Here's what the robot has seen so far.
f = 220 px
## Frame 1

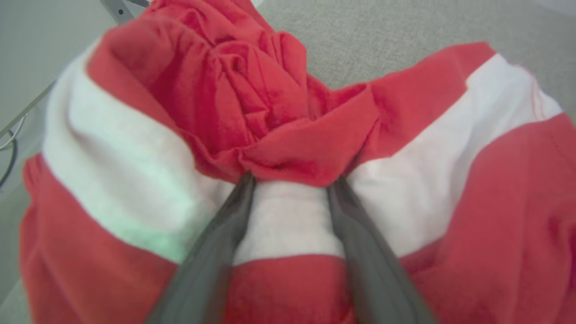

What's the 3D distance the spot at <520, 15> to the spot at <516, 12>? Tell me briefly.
About 3 millimeters, straight-line.
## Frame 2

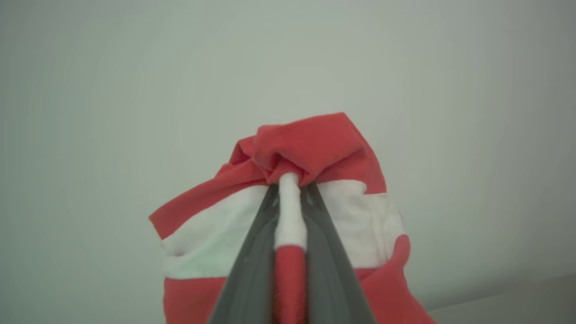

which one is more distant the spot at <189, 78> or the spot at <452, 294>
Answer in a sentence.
The spot at <452, 294>, it's more distant.
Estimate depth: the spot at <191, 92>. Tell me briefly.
Somewhere near 359 millimeters.
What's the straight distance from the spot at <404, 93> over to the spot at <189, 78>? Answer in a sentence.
That's roughly 387 millimeters.
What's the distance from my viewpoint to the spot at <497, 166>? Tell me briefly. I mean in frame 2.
472 millimeters from the camera.
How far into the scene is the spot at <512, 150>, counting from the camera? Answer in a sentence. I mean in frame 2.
That's 469 millimeters.
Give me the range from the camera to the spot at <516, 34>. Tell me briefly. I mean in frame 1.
Estimated at 116 millimeters.
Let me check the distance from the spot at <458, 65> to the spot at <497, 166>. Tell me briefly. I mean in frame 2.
Around 249 millimeters.
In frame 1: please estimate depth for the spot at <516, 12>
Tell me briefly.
Roughly 122 millimeters.
